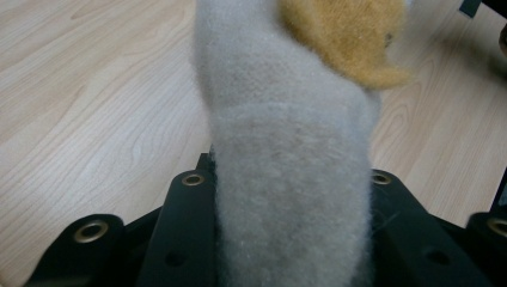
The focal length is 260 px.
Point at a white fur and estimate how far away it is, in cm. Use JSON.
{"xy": [293, 115], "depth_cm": 6.8}
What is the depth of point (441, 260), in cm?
5.3
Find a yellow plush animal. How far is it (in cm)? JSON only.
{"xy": [346, 28], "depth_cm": 8.2}
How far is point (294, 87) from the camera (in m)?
0.072
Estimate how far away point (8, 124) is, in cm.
20.2
